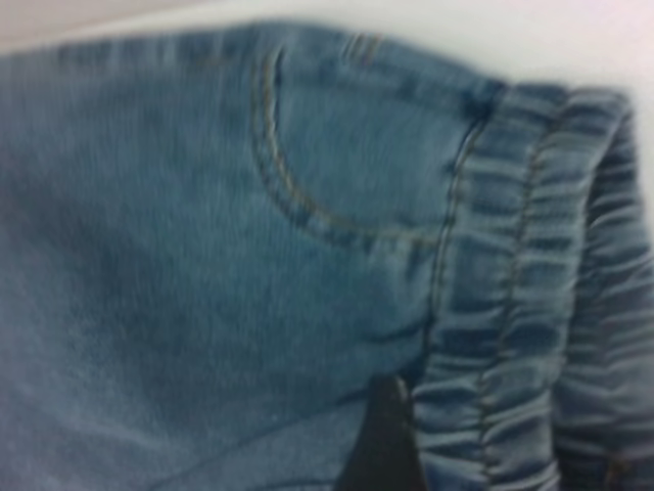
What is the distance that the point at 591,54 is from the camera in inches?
9.87

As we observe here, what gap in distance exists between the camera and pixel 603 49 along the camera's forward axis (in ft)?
0.82

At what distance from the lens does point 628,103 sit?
238mm

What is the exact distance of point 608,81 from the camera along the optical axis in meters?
0.25

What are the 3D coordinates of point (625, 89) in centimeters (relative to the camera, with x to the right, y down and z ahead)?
(11.7, -6.2, 24.2)

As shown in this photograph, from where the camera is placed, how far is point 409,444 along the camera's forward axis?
9.9 cm

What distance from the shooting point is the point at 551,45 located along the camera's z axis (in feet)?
0.85

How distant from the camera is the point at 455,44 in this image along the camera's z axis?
27.9 cm

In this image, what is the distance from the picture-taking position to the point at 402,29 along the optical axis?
0.962ft

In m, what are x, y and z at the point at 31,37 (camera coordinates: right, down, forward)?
(-0.200, -0.147, 0.432)

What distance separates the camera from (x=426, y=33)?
28.7cm

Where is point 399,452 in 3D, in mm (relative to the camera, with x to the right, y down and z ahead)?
(12, 31, 96)
